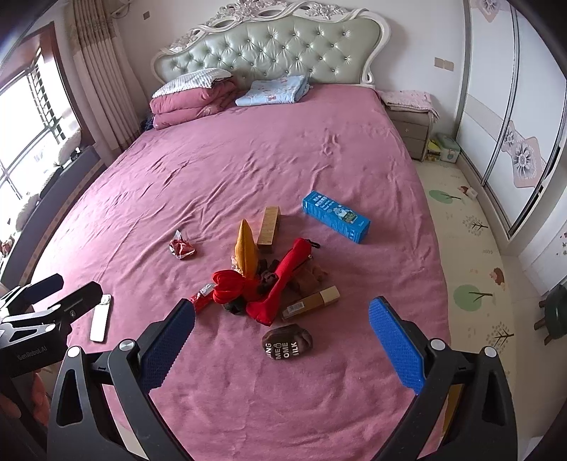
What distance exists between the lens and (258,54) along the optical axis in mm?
1282

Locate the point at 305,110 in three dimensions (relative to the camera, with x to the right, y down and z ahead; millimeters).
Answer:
(136, -729, 1083)

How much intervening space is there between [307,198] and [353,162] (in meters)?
0.291

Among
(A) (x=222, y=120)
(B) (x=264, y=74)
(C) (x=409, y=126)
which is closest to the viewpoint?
(A) (x=222, y=120)

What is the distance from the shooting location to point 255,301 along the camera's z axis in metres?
0.394

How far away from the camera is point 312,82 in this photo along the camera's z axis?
1413 mm

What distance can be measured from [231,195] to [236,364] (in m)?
0.497

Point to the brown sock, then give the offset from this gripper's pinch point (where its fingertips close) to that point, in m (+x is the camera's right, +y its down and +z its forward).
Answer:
(288,343), offset (0.011, 0.155, 0.236)

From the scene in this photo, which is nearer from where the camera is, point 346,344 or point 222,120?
point 346,344

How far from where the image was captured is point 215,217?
62.5cm

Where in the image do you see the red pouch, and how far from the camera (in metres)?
(280,284), 0.372 metres

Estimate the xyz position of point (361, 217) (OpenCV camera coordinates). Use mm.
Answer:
(187, -50, 487)

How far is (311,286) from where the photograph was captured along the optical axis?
42.7cm

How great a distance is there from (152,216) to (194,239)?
0.853ft

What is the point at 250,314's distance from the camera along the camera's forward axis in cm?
37.1

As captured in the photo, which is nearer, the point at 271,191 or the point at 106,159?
the point at 271,191

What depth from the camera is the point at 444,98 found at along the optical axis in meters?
1.229

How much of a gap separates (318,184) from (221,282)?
0.429 metres

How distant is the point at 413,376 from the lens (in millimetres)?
62
